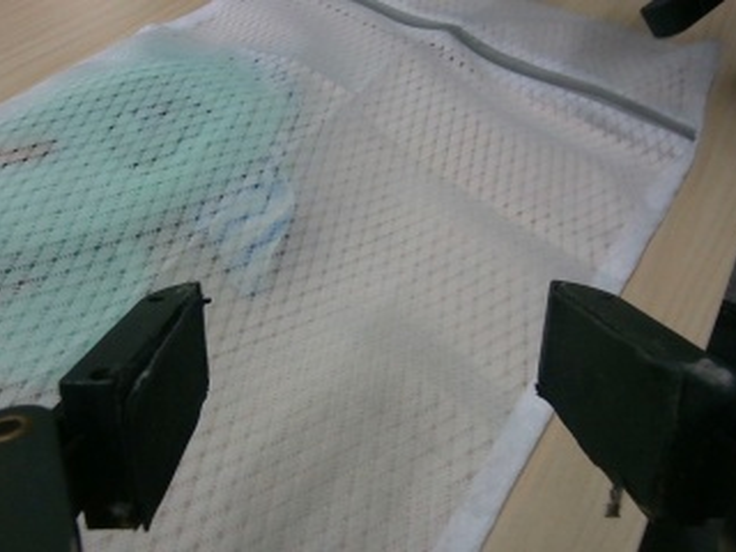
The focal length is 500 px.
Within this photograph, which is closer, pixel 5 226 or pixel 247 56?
pixel 5 226

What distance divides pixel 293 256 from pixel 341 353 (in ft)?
0.16

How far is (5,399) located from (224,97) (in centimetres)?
15.6

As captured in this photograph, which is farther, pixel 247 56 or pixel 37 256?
pixel 247 56

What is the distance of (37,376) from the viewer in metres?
0.16

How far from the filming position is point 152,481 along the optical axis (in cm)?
7.0

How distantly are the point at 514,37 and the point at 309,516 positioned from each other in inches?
12.00

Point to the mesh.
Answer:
(366, 346)

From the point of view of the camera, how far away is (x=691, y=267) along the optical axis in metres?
0.23

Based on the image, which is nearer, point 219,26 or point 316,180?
point 316,180

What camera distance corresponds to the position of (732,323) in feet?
1.18

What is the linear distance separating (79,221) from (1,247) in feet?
0.09

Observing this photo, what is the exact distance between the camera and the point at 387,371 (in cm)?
18.4

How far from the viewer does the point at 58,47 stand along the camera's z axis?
0.28m

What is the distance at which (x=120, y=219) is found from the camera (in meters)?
0.19

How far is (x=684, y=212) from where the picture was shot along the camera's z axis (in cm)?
25.3

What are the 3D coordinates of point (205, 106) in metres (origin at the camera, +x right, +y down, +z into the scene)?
(-0.076, -0.079, 0.228)

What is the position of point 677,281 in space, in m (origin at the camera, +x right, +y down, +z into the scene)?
(0.135, 0.003, 0.226)
